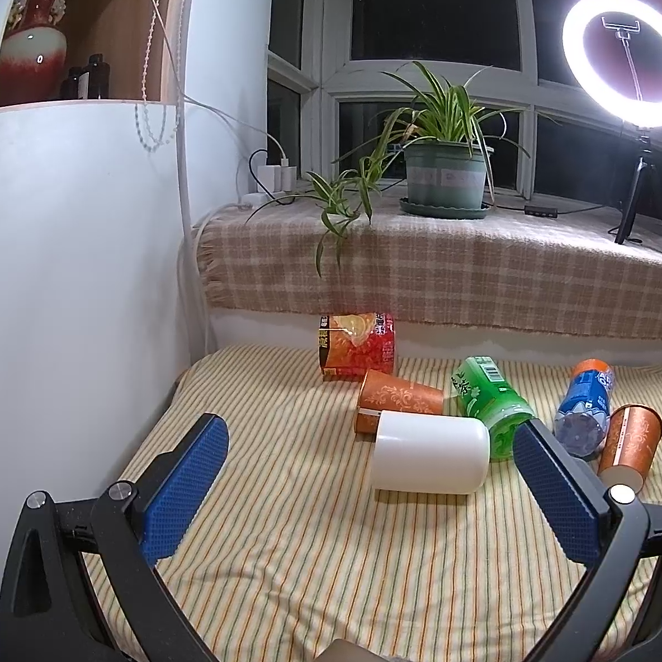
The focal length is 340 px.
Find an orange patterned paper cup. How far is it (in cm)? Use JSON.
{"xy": [396, 402], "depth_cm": 34.3}
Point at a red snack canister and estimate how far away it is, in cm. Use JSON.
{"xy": [356, 349], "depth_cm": 43.2}
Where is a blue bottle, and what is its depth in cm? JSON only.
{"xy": [586, 407], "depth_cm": 30.7}
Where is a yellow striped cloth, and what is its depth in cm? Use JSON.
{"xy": [309, 556], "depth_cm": 23.6}
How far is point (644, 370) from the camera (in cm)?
45.0
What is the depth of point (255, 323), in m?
0.528
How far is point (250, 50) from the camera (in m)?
0.519
